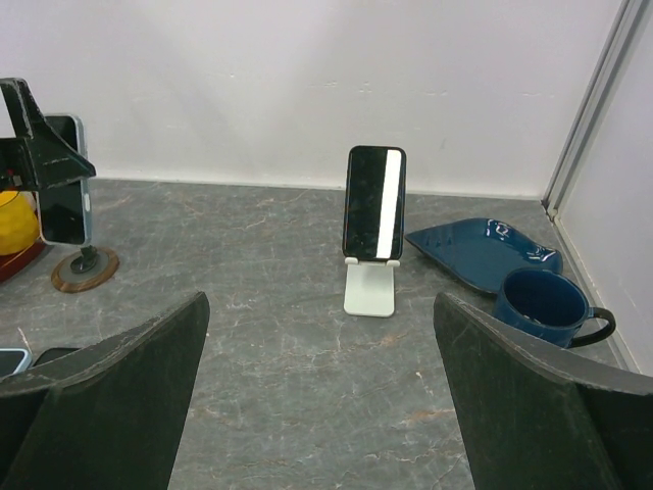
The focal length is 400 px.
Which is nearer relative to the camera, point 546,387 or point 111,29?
point 546,387

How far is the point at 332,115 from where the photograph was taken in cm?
70.4

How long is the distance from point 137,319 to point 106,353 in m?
0.49

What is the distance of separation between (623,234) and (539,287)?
7.23 inches

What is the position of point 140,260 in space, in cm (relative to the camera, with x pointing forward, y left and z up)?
(61.8, 28.7, -2.3)

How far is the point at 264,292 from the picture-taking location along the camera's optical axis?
1.838 feet

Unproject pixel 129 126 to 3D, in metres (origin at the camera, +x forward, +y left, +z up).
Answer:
(0.764, 0.377, 0.231)

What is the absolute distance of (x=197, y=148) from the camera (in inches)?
30.60

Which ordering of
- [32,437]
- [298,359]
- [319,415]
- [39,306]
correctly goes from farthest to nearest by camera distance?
[39,306] > [298,359] > [319,415] > [32,437]

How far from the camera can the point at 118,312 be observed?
0.54m

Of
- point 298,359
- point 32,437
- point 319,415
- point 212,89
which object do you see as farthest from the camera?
point 212,89

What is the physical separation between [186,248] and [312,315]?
249 millimetres

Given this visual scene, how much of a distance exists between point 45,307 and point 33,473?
0.60 meters

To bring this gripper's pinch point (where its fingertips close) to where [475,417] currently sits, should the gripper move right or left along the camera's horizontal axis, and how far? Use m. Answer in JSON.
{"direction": "right", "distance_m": 0.043}

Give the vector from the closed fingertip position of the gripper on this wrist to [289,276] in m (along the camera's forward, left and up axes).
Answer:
(0.435, 0.050, -0.023)

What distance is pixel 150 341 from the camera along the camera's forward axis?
102 millimetres

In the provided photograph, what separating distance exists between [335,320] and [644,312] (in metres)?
0.39

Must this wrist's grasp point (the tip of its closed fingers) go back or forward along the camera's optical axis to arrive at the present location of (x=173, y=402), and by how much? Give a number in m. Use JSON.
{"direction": "back", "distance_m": 0.033}

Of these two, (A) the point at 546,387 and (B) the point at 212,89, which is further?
(B) the point at 212,89

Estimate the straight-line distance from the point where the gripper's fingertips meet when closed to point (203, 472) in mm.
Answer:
329

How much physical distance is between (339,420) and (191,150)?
0.59 metres

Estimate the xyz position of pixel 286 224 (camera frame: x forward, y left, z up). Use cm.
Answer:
(67.9, 6.5, 3.7)

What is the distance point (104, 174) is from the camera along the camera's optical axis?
82.9 cm

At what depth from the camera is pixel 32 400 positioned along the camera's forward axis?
0.201 ft

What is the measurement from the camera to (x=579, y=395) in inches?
2.52

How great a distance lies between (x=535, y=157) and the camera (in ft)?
2.31
